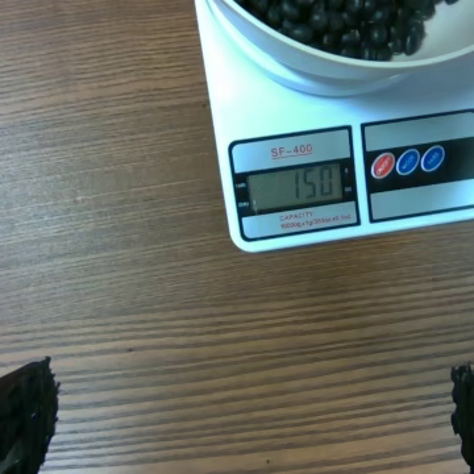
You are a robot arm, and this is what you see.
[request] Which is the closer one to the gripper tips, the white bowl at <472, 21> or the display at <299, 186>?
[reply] the display
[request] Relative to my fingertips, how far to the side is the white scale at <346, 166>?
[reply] 4.6 cm to the right
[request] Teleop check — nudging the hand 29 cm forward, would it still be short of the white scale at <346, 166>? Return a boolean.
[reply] false
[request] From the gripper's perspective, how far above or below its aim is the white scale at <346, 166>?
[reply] 0.3 cm up
